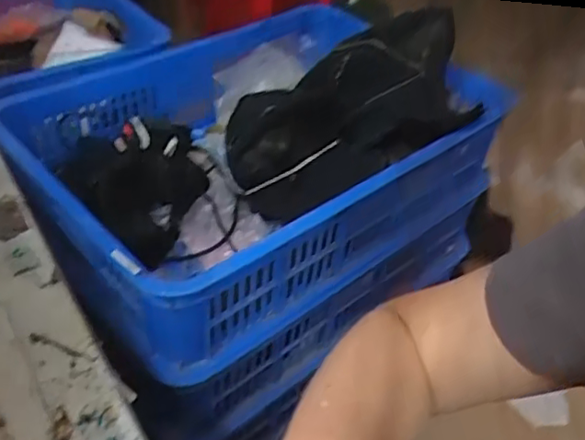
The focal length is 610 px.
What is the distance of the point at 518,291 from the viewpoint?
1.073 ft

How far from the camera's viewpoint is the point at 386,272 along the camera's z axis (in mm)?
830

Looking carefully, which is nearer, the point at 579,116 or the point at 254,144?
the point at 254,144

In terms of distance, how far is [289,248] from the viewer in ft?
2.019

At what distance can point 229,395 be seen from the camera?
2.379 feet

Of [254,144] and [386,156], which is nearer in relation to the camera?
[254,144]

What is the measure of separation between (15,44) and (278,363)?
1.997 ft

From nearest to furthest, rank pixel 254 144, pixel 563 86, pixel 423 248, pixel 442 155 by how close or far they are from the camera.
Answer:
pixel 254 144
pixel 442 155
pixel 423 248
pixel 563 86

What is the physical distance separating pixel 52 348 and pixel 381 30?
0.509 meters

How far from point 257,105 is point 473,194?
13.56 inches

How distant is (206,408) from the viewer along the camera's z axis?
2.319 ft

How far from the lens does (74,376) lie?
0.491 metres

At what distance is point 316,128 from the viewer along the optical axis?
0.703 metres

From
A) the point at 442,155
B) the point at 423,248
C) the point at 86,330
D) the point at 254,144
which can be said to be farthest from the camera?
the point at 423,248

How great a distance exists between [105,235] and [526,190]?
128.4 cm

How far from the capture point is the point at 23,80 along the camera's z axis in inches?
27.87

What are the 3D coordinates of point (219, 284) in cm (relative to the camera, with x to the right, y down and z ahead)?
(-6.8, 6.0, 56.9)

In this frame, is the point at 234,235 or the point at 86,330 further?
the point at 234,235

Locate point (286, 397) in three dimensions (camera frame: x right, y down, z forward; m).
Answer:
(-0.008, 0.235, 0.808)

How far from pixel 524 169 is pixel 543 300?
1.357m

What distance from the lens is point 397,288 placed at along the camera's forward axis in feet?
2.839

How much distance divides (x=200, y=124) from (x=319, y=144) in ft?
0.769

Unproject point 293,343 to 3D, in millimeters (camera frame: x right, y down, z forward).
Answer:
(2, 154, 760)
